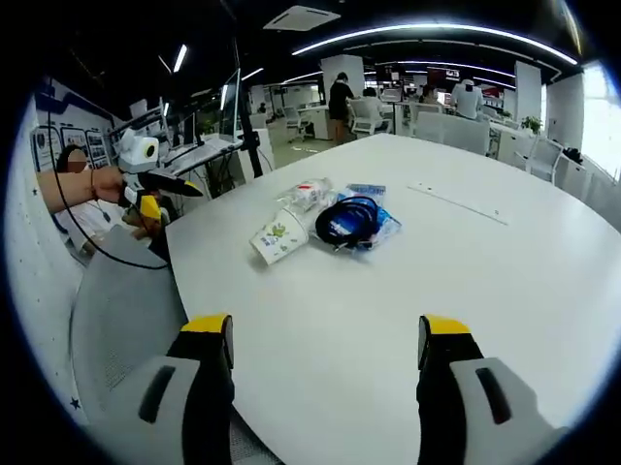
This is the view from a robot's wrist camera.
What's the depth of point (447, 246) in this frame (inches)?

Roughly 12.5 in.

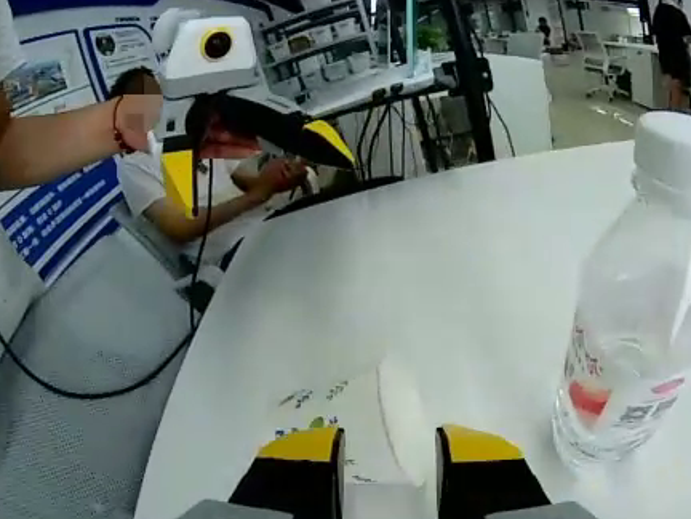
What's the depth of point (528, 290) in this frame (inches)?

Roughly 9.8 in.

